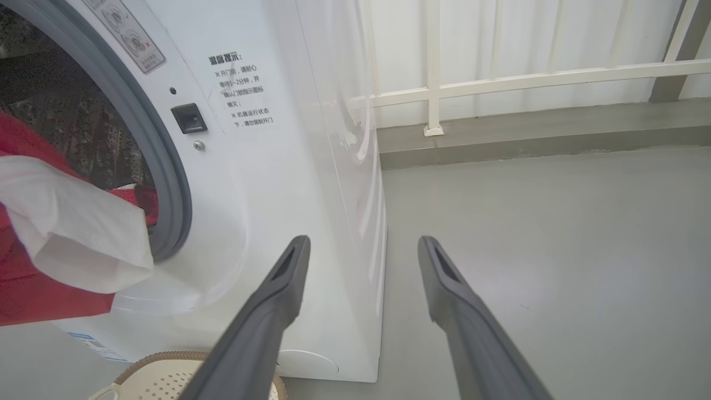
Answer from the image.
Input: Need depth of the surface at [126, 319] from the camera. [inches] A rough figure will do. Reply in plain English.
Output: The depth of the surface at [126, 319] is 16in.
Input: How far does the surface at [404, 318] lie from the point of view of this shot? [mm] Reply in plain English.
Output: Along the camera's viewing axis, the surface at [404, 318] is 537mm out.
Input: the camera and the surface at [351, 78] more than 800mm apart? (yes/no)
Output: No
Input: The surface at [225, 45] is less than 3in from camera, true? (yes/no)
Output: No
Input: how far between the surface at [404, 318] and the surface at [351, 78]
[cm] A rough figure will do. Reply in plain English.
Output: The estimated distance from the surface at [351, 78] to the surface at [404, 318] is 45cm.
